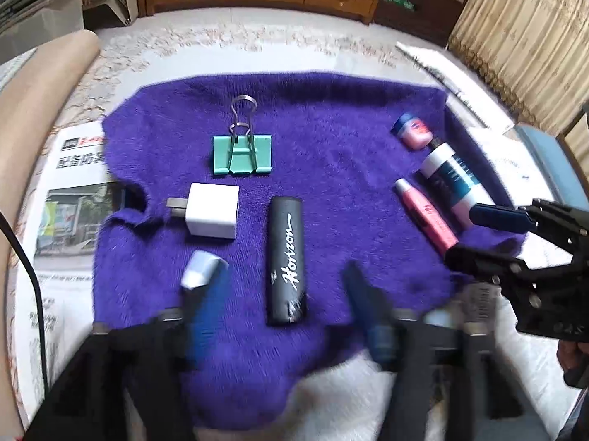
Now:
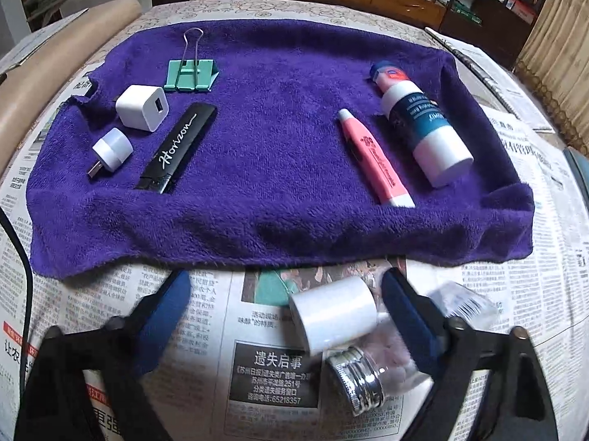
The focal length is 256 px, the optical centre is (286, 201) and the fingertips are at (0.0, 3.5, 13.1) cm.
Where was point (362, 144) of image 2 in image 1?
[425, 213]
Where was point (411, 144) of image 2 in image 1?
[451, 202]
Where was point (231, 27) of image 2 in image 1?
[259, 84]
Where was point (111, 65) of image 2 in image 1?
[134, 149]
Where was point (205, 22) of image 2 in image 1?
[228, 76]
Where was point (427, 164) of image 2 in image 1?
[465, 216]
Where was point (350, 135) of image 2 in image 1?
[413, 205]
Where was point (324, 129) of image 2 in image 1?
[389, 200]
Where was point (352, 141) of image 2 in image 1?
[415, 210]
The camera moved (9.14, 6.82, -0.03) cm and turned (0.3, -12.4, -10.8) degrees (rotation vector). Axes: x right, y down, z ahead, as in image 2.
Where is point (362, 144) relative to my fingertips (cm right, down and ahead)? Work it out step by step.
In image 1: (425, 213)
Lens distortion: too large to triangulate
Depth ≈ 14.7 cm
Right of the camera ≈ 4.6 cm
Down from the camera ≈ -3.4 cm
From the fingertips = (right, down, depth) − fingertips = (4.6, -3.4, 14.7) − (0.0, 3.5, 13.1) = (4.6, -6.9, 1.6) cm
Between the fingers? no
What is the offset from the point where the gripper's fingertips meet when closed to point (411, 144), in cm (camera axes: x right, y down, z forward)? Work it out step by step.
In image 1: (451, 202)
Lens distortion: too large to triangulate
Depth ≈ 14.8 cm
Right of the camera ≈ 8.1 cm
Down from the camera ≈ -3.7 cm
From the fingertips = (right, down, depth) − fingertips = (8.1, -3.7, 14.8) − (0.0, 3.5, 13.1) = (8.1, -7.2, 1.7) cm
Between the fingers? no
